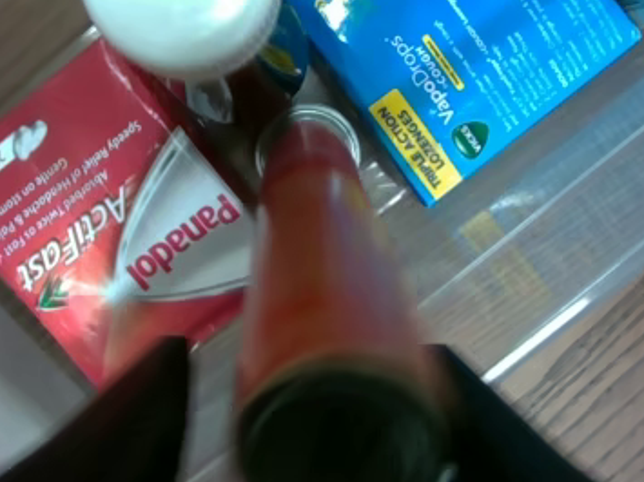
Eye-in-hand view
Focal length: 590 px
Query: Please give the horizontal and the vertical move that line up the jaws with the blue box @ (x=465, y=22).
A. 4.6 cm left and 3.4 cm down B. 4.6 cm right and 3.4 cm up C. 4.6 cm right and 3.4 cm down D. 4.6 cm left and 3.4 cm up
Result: B. 4.6 cm right and 3.4 cm up
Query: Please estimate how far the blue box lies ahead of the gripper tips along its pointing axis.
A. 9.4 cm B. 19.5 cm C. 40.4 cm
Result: A. 9.4 cm
